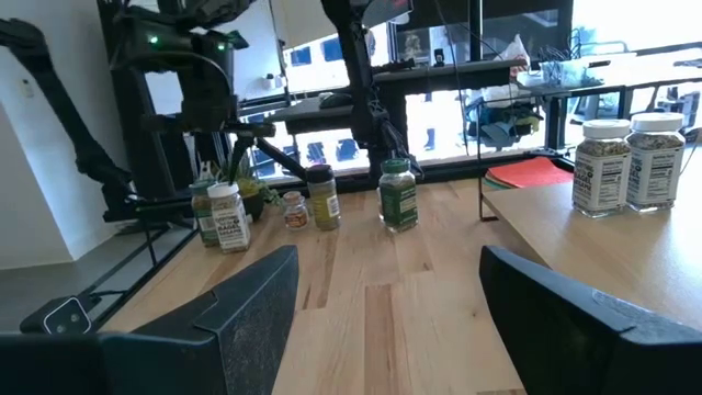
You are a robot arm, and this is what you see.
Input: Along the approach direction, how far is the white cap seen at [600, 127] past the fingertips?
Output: about 29.6 cm
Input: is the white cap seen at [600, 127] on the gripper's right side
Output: yes
